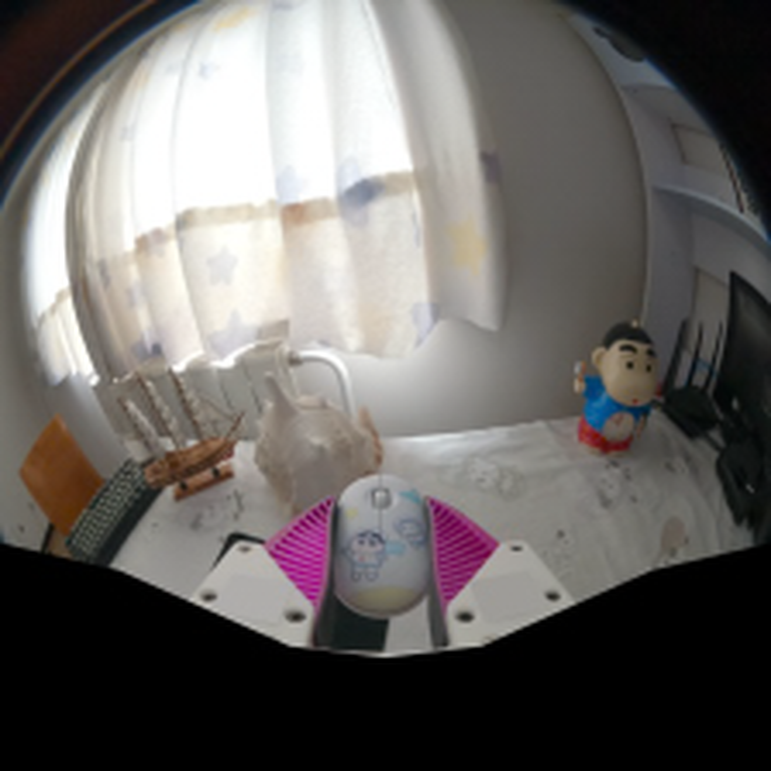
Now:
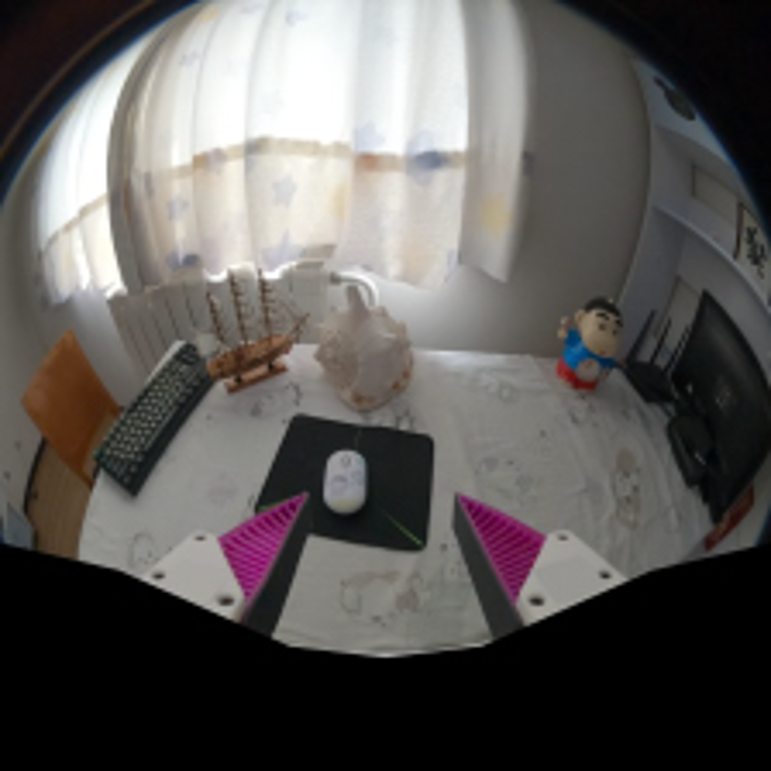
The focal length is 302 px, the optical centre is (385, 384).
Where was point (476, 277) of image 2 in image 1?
[462, 331]
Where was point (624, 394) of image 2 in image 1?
[665, 439]
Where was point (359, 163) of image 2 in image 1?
[286, 218]
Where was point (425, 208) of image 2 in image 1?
[369, 256]
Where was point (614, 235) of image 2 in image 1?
[620, 239]
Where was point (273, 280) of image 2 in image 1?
[225, 369]
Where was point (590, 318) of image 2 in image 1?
[612, 356]
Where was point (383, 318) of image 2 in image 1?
[321, 412]
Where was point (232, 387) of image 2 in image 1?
[178, 493]
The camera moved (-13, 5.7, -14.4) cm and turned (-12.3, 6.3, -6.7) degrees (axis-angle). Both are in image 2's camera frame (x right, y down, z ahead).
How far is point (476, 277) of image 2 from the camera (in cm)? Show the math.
In image 1: (462, 331)
Lens distortion: too large to triangulate
Depth by eye ≈ 80.9 cm
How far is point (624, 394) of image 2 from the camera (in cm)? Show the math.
In image 1: (665, 439)
Lens distortion: too large to triangulate
Depth by eye ≈ 62.5 cm
